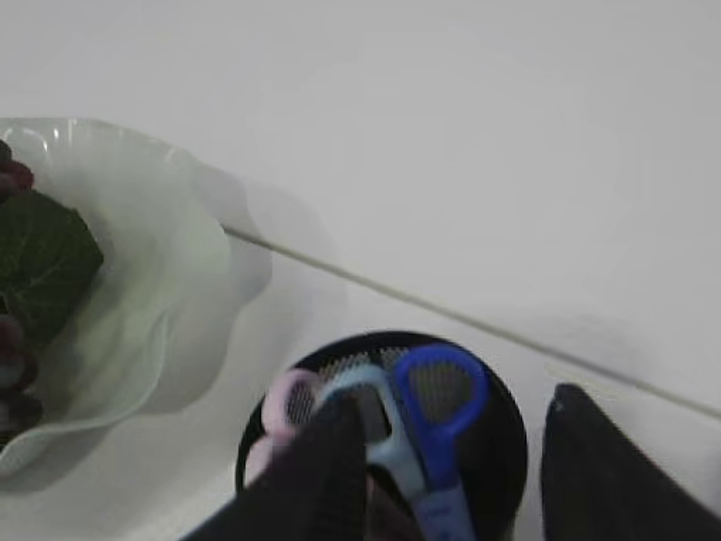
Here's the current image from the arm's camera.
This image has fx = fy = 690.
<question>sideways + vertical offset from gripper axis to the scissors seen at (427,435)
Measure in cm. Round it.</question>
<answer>1 to the left, 5 down</answer>
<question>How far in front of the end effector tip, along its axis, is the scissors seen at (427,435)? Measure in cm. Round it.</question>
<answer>6</answer>
